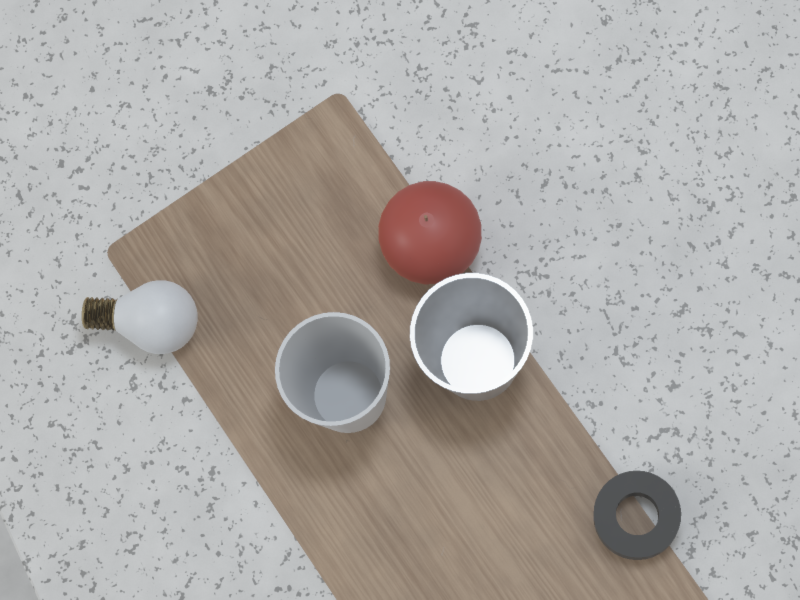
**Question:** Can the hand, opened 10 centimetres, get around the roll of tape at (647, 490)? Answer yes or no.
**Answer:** yes

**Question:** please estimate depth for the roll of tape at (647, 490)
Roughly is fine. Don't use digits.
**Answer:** one hundred fifty centimetres

